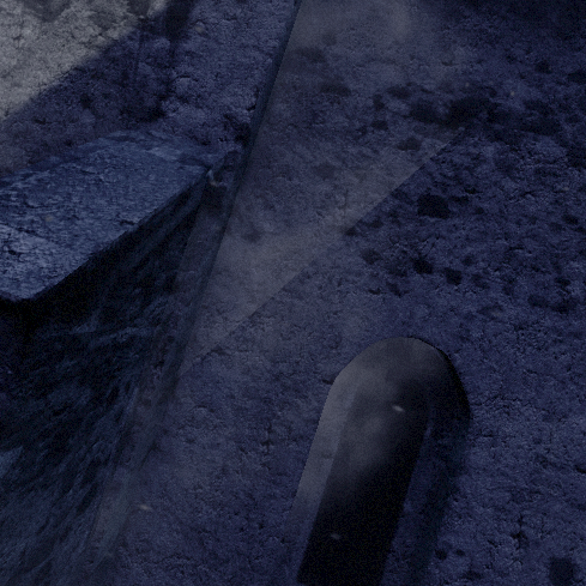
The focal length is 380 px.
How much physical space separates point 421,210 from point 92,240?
2.17 metres

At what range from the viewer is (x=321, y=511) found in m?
2.97

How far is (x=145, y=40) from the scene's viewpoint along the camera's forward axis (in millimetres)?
2541

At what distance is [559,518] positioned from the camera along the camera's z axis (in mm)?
2677

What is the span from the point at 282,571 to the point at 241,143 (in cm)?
310

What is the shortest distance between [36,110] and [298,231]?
2011 millimetres

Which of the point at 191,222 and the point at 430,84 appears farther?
the point at 430,84

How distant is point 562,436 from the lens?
2684 mm

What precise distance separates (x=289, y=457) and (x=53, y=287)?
81.1 inches

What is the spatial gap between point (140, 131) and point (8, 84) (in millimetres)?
1088

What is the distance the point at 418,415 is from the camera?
116 inches

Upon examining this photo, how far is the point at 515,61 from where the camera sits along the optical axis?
9.00ft

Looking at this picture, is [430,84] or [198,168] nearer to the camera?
[198,168]

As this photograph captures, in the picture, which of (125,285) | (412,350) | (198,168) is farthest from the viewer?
(412,350)

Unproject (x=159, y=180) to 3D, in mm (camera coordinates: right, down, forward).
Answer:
(-706, -602, 1992)

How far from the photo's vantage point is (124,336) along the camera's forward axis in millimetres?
1952

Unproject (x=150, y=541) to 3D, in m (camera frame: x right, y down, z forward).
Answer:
(-1.02, 1.76, 2.83)

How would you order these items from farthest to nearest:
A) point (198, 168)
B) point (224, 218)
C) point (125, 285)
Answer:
point (224, 218)
point (198, 168)
point (125, 285)

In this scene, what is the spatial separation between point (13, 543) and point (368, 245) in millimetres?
2469

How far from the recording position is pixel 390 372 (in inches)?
116

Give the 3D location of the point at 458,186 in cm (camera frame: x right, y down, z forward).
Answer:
(120, -78, 275)

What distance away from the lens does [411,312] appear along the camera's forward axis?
276cm

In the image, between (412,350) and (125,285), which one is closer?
(125,285)
